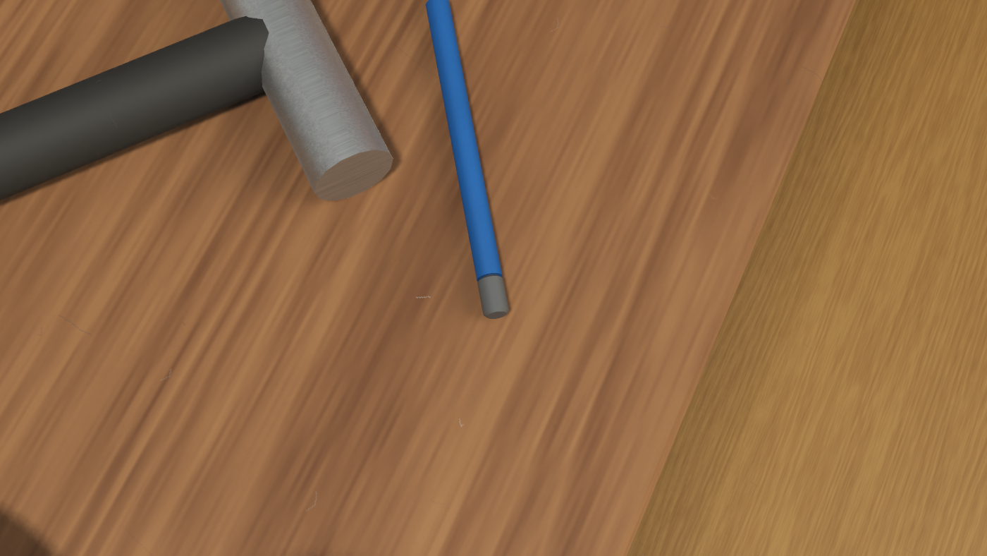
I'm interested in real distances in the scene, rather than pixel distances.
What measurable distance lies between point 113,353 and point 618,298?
0.516ft

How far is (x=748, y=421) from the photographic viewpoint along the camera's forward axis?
1345 millimetres

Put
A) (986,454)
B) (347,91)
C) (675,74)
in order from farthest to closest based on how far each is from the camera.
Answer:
1. (986,454)
2. (675,74)
3. (347,91)

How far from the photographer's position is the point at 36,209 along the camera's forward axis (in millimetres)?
432

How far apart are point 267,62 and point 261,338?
8.8 cm

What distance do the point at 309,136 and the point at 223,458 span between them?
10.1 cm

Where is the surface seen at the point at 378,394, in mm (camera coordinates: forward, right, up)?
(410, -35, -35)

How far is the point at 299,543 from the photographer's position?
392 mm

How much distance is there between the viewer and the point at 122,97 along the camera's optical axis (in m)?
0.420

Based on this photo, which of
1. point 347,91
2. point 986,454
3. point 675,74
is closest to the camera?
point 347,91

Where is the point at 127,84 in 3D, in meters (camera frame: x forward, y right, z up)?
(0.421, -0.114, 0.060)

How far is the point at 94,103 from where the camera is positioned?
1.372ft

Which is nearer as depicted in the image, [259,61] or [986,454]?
[259,61]

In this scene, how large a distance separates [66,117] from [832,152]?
3.806ft

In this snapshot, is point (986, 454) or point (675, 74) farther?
point (986, 454)

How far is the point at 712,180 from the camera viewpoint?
0.438 meters

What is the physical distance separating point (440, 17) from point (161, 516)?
0.606 ft

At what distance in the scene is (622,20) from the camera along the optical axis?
46.1cm

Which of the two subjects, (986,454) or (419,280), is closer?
(419,280)

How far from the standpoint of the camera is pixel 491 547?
1.287 feet

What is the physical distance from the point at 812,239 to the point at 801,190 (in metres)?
0.058

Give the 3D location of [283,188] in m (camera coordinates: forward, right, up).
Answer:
(0.436, -0.068, 0.029)

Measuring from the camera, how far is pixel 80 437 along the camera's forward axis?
0.404m
